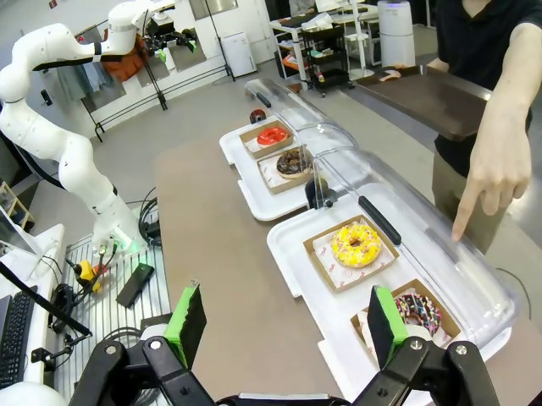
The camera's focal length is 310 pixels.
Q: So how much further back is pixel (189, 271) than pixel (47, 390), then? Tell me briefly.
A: 15 in, approximately.
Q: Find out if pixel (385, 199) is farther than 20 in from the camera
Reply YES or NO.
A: NO.
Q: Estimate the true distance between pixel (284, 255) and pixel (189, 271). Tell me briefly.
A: About 9 in.
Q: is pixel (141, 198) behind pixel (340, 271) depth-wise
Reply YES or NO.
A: YES.
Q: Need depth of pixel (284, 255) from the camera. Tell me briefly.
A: Roughly 25 in from the viewpoint.
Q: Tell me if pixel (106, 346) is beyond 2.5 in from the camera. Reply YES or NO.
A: YES.
